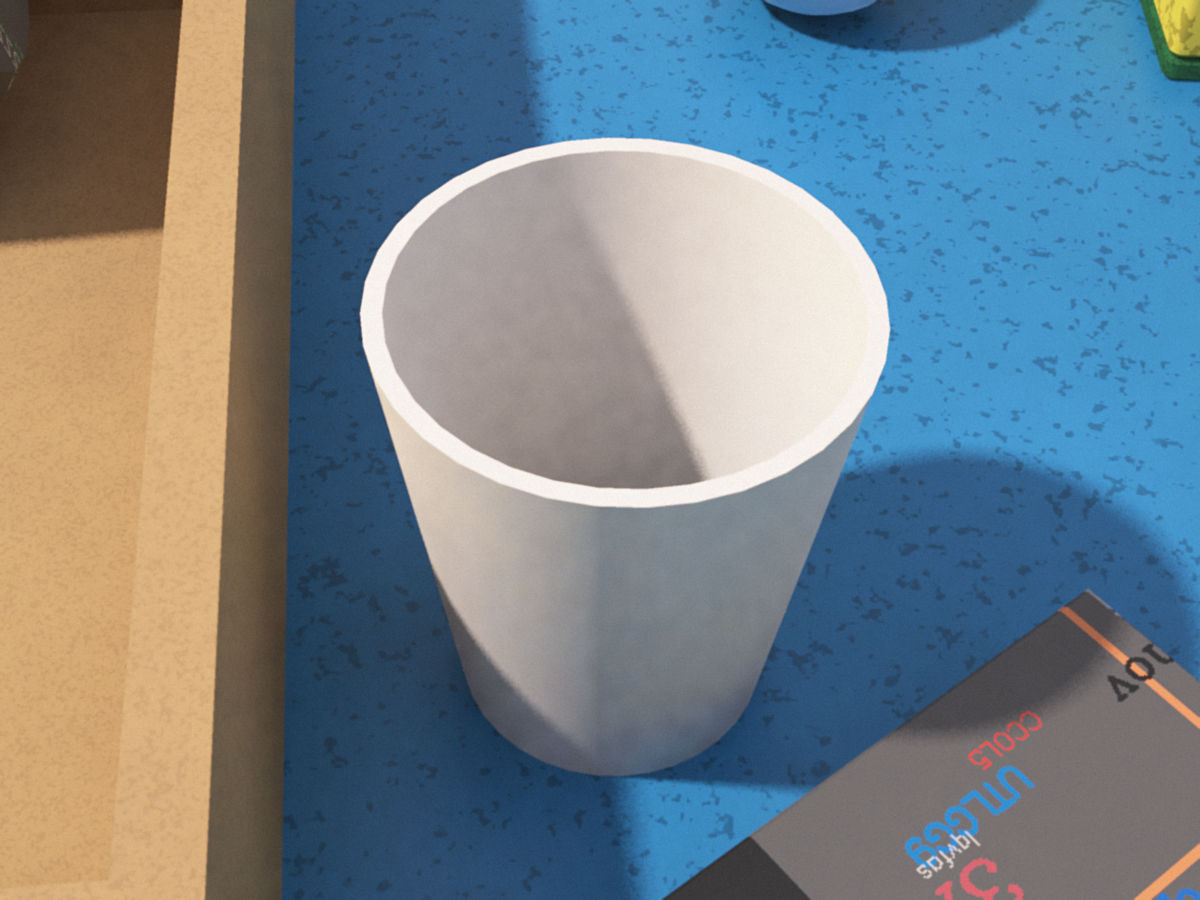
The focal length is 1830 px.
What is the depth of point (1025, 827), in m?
0.277
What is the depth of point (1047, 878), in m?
0.272
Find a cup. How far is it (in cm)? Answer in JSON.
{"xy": [620, 382], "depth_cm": 31.7}
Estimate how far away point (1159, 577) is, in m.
0.340
